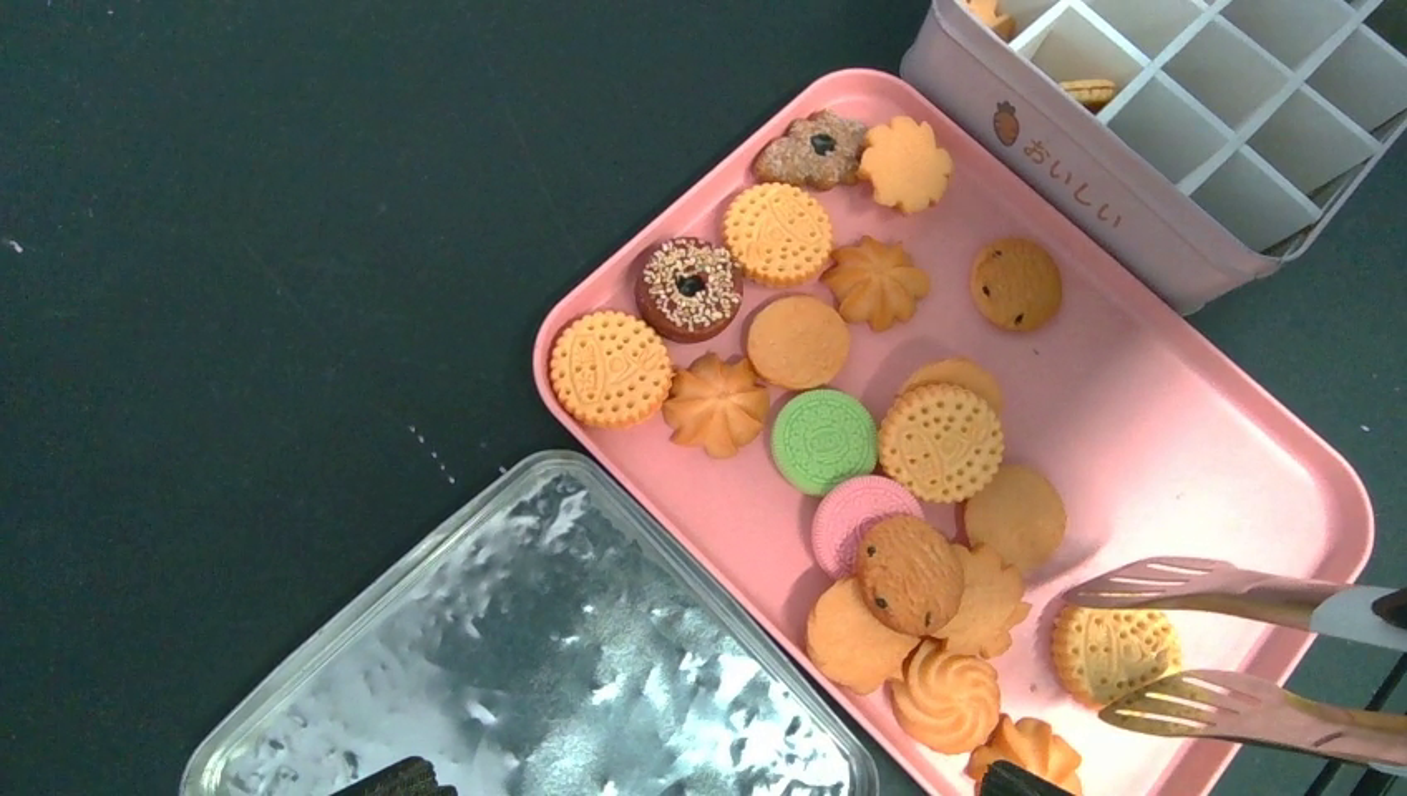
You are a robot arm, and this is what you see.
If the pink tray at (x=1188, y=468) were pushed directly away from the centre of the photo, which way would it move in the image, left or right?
right

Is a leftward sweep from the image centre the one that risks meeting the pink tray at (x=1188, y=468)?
no

